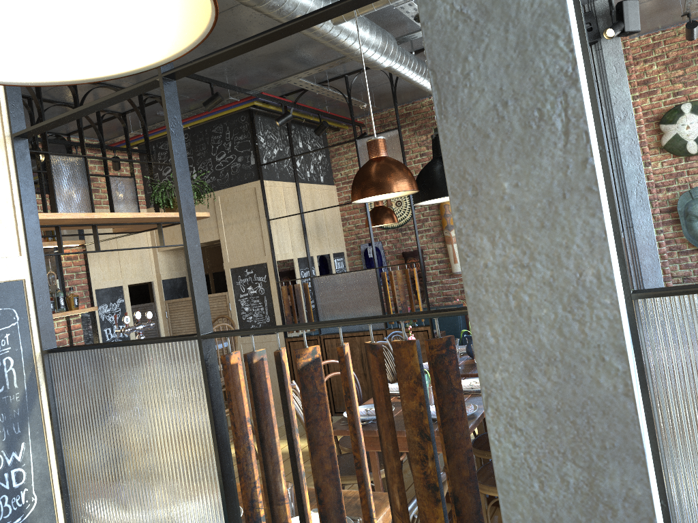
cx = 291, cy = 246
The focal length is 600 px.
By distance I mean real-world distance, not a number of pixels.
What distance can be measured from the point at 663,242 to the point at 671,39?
2.02 metres

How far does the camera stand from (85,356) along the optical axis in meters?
1.73

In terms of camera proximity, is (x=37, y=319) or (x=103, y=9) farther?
(x=37, y=319)

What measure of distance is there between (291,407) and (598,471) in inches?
26.2

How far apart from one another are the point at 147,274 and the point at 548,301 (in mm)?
6526

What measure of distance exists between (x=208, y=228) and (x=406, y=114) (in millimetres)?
2800

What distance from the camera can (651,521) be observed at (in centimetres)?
89

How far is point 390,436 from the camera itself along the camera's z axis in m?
1.24

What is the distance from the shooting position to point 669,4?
5276mm

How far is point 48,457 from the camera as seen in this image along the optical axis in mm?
1789

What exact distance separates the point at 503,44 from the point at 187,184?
85cm

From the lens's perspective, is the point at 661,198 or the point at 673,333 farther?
the point at 661,198

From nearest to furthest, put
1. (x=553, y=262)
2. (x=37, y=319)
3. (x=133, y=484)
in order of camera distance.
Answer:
(x=553, y=262) → (x=133, y=484) → (x=37, y=319)

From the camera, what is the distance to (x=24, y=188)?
1.84 meters

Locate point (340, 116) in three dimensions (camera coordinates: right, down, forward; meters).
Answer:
(0.57, -1.54, 7.11)

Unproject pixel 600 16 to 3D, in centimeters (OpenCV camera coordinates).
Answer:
(251, -188, 490)

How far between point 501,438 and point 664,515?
11.7 inches

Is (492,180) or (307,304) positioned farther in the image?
(307,304)

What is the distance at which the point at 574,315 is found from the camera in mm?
931

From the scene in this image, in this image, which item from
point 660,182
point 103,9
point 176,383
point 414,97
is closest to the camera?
point 103,9

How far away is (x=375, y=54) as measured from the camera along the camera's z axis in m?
4.13

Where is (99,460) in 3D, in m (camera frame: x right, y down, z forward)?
(-0.55, 0.61, 1.72)

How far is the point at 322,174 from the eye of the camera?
7.66 meters
